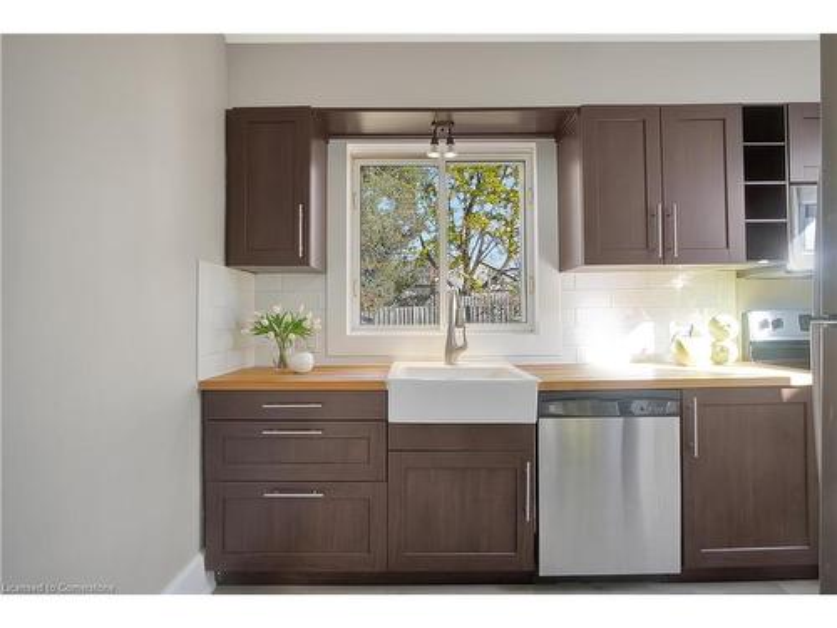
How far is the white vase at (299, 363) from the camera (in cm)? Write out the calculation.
Edge pixels: (288, 362), (314, 362)
True size ≈ 12.3 cm
Size in pixels = 314 - 288 = 26 px
Focal length ≈ 510 px
Depth = focal length × true size / size in pixels = 510 × 12.3 / 26 = 241.3 cm
